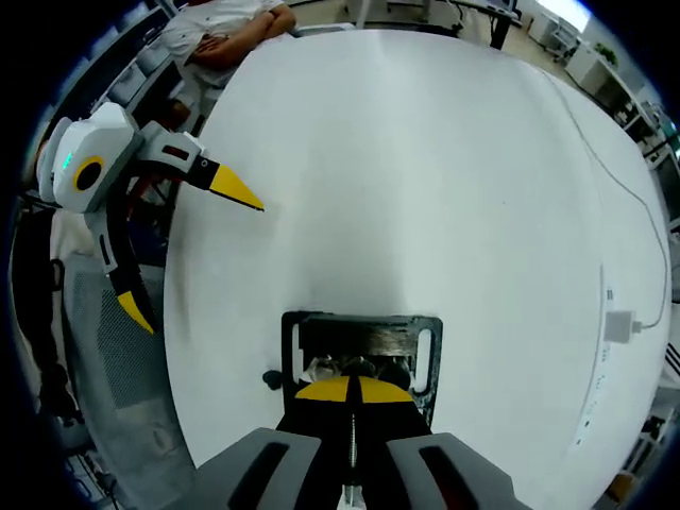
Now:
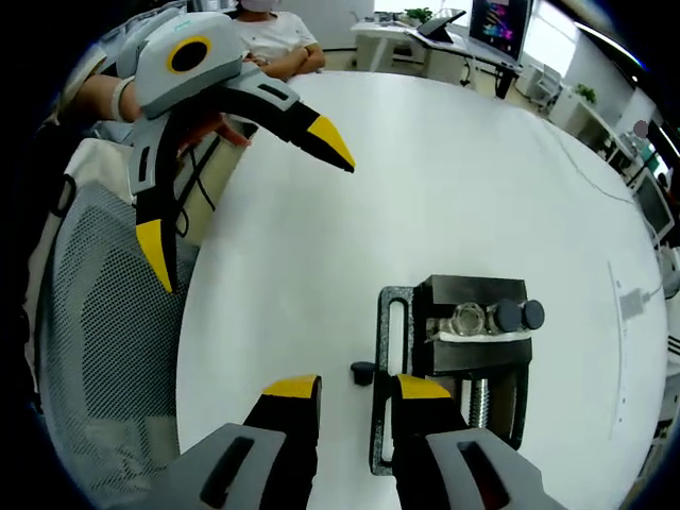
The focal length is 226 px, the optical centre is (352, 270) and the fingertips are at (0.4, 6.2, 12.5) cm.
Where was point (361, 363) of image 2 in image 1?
[271, 372]
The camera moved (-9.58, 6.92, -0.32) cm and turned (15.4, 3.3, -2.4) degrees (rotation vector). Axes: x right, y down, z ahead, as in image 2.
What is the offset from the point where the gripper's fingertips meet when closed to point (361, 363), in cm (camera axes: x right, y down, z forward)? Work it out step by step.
Match in image 1: (271, 372)
Lens distortion: too large to triangulate
Depth by eye: about 15.2 cm
Right of the camera: about 0.7 cm
Down from the camera: about 6.7 cm
Offset = (right, down, depth) - fingertips = (0.7, 6.7, 15.2) - (0.4, 6.2, 12.5) = (0.3, 0.5, 2.7) cm
Between the fingers? no
